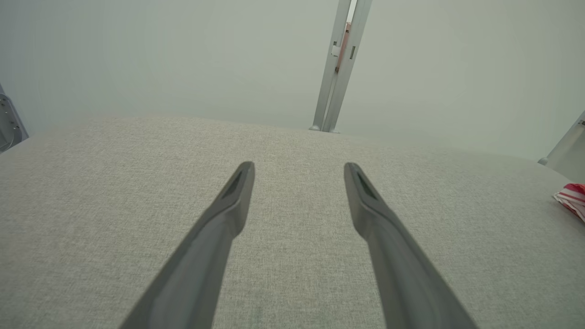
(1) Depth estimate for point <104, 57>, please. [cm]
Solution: That's 60.7 centimeters.
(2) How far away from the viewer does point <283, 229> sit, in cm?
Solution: 22.2 centimeters or so.
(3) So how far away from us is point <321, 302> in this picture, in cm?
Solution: About 17.2 centimeters from the camera.
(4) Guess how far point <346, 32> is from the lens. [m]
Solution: Around 0.603 meters.
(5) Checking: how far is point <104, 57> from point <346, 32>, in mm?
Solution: It comes to 685 millimeters.
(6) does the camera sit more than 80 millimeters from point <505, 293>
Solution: Yes
